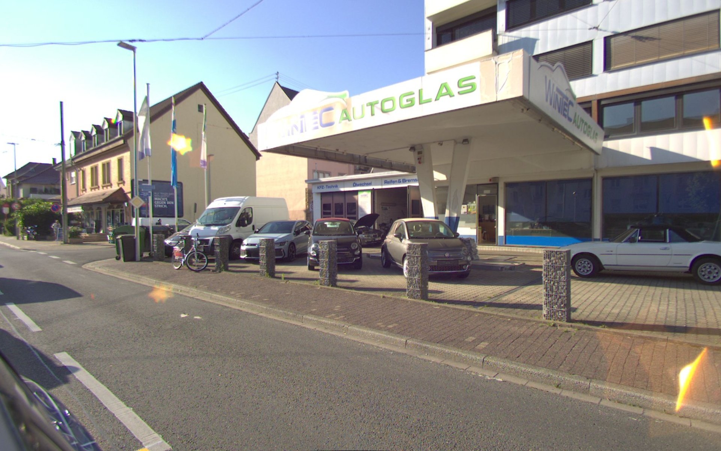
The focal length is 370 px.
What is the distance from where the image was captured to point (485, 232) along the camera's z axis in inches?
775

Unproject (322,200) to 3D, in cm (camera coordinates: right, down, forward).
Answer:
(-225, -161, 2566)

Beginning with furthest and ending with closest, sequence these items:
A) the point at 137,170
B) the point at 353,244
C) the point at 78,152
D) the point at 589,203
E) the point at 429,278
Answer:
1. the point at 78,152
2. the point at 137,170
3. the point at 589,203
4. the point at 353,244
5. the point at 429,278

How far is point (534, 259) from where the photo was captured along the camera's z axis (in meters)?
13.4

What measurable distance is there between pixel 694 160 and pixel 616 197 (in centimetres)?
249

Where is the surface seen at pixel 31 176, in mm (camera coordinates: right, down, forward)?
(-54135, -7748, 62755)

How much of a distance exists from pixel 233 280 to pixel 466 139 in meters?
8.01

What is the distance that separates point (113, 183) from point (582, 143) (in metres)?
32.8

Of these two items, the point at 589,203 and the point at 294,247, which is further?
the point at 589,203

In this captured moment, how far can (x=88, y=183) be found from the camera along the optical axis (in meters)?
35.4

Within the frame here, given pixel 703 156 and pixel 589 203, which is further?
pixel 589 203

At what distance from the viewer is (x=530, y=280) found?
885cm

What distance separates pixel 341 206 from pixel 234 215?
12.7 meters

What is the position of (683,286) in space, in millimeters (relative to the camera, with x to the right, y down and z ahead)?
(6830, 1262, 7792)

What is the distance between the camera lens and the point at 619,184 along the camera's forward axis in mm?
14170

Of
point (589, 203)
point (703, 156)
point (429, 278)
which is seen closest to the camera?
point (429, 278)

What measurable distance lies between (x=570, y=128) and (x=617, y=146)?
18.7 feet

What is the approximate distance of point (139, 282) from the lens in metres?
10.6

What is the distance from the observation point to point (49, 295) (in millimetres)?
8420

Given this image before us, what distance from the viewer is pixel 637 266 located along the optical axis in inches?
340

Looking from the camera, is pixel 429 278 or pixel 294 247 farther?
pixel 294 247

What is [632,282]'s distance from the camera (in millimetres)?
8347

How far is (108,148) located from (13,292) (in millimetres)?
25364
